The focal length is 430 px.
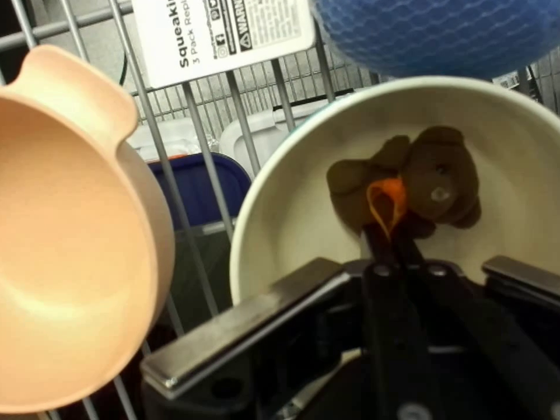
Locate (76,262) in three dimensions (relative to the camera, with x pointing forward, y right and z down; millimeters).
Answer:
(208, -94, 24)

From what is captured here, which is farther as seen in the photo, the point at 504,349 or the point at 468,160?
the point at 468,160

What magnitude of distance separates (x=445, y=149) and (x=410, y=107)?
0.068 feet

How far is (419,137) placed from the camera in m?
0.157

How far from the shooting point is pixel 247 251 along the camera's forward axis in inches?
6.03

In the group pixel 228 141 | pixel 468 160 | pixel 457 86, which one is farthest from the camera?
pixel 228 141

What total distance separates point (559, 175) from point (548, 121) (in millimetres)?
23

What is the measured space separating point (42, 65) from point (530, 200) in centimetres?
17.7

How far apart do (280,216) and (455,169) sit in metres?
0.069

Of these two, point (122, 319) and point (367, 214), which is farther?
point (122, 319)

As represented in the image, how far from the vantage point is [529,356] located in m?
0.082

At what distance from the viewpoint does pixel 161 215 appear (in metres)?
0.165

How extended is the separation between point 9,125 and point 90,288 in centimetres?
8.0

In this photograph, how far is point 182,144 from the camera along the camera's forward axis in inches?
24.10

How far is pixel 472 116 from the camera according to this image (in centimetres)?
14.5

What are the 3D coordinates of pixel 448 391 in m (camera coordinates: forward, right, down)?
(0.081, 0.033, 0.035)

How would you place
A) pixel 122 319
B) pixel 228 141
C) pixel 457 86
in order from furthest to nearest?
pixel 228 141 > pixel 122 319 > pixel 457 86

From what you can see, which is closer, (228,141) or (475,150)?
(475,150)

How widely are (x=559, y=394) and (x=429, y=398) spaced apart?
22 millimetres

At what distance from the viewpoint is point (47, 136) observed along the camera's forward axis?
17.9 cm

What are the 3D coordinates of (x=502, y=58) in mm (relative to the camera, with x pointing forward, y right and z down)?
(128, 69, -47)

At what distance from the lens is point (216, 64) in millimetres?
167

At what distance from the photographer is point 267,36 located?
15.5cm
